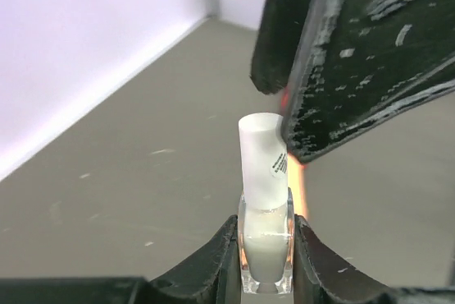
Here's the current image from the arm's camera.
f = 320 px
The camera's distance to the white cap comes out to 99 millimetres.
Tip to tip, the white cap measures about 33 millimetres.
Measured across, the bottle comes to 19 millimetres.
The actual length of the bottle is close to 65 millimetres.
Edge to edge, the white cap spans 14 millimetres.
